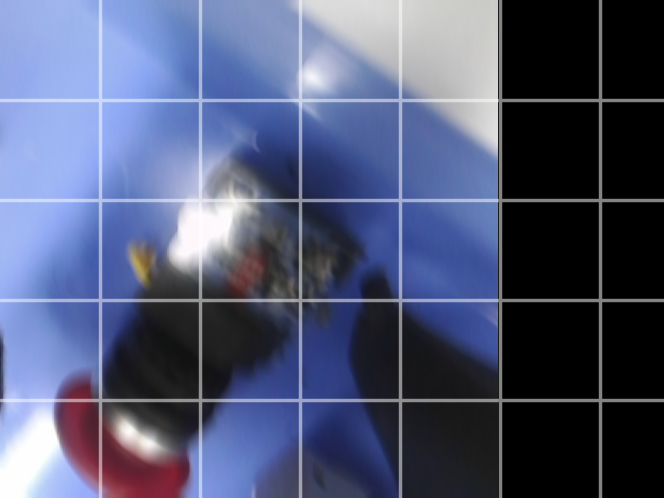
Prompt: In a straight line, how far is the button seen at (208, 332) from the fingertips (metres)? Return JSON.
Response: {"result_m": 0.019}

